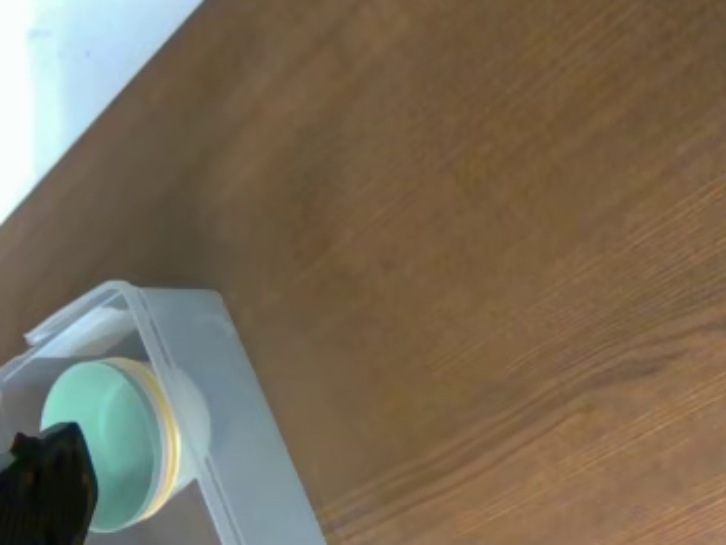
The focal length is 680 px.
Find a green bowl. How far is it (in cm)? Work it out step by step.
Position in the image: (96, 398)
Endpoints: (73, 366), (143, 515)
Size in the image = √((143 - 73)² + (515 - 366)²) = 165 px
Real size ≈ 11.7 cm
Depth = focal length · real size / size in the image = 680 · 11.7 / 165 = 48.2 cm
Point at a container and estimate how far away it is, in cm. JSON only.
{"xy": [229, 535], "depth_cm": 40.9}
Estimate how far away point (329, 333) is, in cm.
48.2
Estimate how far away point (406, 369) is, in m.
0.454
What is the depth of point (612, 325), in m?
0.397
